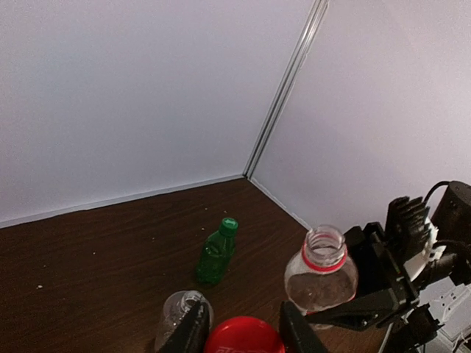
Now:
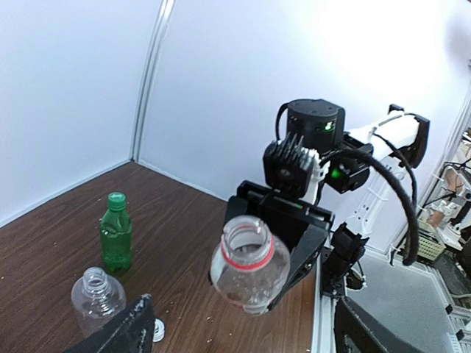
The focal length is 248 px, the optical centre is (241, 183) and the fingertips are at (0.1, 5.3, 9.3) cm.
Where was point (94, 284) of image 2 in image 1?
[189, 303]
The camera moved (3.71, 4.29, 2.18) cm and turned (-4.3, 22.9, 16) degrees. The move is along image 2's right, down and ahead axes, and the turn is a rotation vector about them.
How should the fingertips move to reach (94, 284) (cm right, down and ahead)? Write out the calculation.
Same point in image 1: (189, 303)
Lens distortion: too large to triangulate
Depth by eye ≈ 22.0 cm
Right of the camera ≈ -15.9 cm
Down from the camera ≈ 10.9 cm
From the fingertips = (right, down, depth) - fingertips = (-15.9, 10.9, 22.0) - (0.1, 5.3, 9.3) = (-16.0, 5.6, 12.7) cm
Between the fingers? no
